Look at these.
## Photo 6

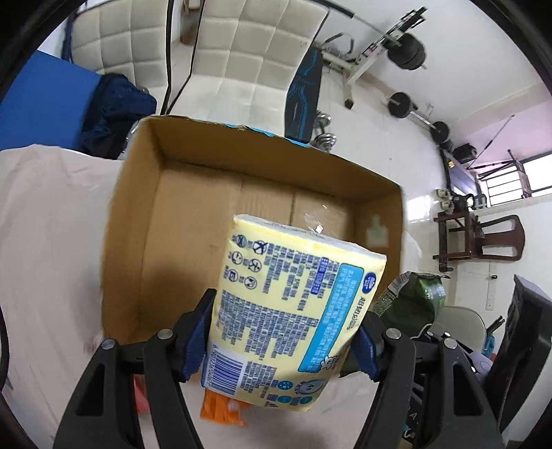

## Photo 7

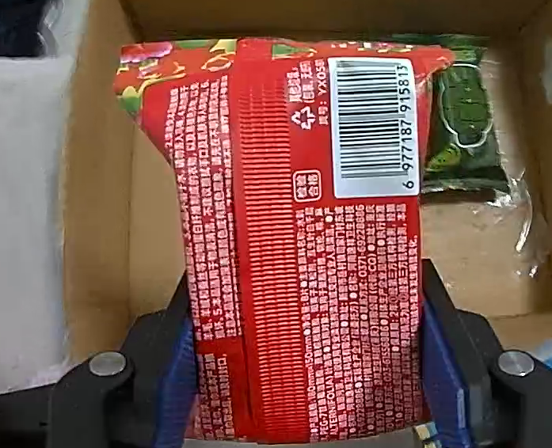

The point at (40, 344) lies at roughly 31.7 centimetres from the camera.
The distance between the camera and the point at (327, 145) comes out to 9.5 centimetres.
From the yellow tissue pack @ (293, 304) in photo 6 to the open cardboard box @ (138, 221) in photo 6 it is 20.2 centimetres.
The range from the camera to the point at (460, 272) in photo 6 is 164.1 centimetres.
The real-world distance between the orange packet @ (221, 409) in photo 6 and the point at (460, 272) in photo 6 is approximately 248.2 centimetres.
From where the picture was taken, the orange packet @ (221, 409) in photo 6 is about 21.9 centimetres away.
